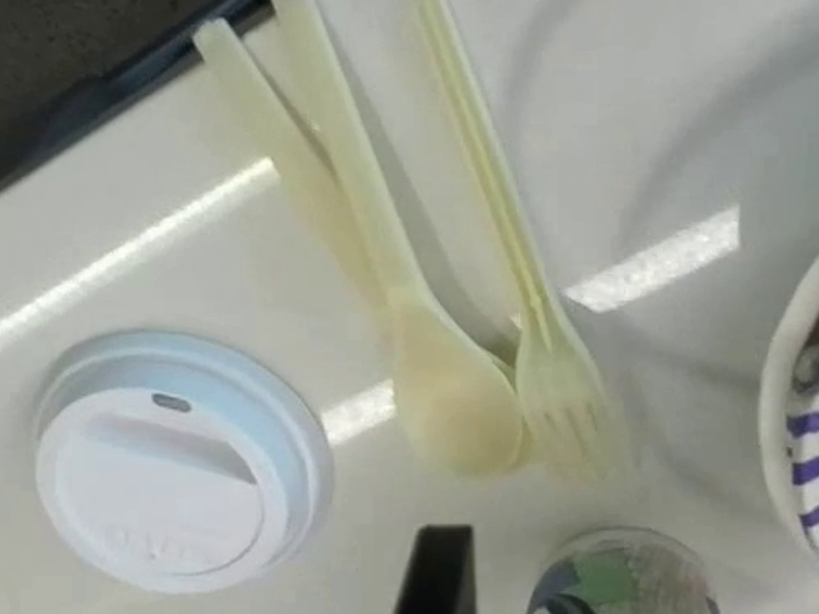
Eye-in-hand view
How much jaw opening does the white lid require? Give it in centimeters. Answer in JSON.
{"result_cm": 8.7}
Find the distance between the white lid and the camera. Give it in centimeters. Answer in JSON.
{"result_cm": 35.8}
